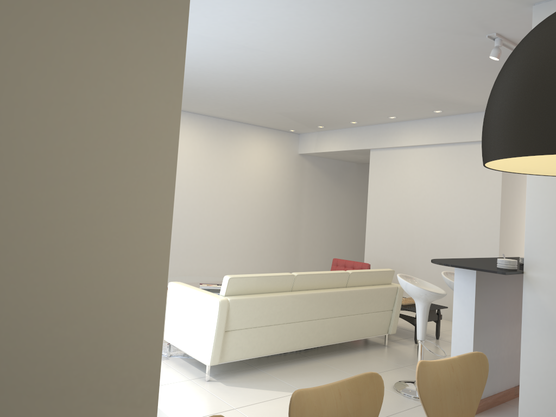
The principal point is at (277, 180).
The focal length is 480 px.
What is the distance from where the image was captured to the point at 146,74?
2.09 meters

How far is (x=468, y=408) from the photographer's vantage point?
2.30 metres

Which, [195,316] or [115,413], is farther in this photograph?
[195,316]

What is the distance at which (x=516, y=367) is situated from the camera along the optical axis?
14.2 feet

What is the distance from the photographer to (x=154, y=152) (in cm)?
211

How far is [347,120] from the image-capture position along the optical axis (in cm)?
858

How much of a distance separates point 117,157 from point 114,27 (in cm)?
54

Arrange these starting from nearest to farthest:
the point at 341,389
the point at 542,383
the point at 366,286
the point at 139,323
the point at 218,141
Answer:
the point at 341,389, the point at 139,323, the point at 542,383, the point at 366,286, the point at 218,141

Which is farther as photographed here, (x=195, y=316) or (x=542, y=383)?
(x=195, y=316)

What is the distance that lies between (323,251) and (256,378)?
21.6 feet

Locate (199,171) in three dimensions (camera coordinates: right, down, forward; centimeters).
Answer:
(-145, -15, 887)

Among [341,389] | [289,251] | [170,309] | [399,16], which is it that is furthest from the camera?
[289,251]

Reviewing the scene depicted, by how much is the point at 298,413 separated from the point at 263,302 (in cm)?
273

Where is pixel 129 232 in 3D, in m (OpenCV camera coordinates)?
(-0.63, 0.22, 2.04)

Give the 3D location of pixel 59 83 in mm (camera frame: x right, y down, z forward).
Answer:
(-847, -376, 1867)

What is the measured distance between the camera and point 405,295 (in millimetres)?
8062

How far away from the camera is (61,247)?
187 cm

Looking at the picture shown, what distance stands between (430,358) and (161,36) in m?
4.71

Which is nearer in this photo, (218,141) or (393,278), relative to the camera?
(393,278)

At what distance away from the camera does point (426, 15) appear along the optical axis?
392cm

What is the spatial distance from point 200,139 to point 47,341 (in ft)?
23.6

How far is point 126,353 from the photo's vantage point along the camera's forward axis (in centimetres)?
203

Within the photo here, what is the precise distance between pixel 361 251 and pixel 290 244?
228 centimetres
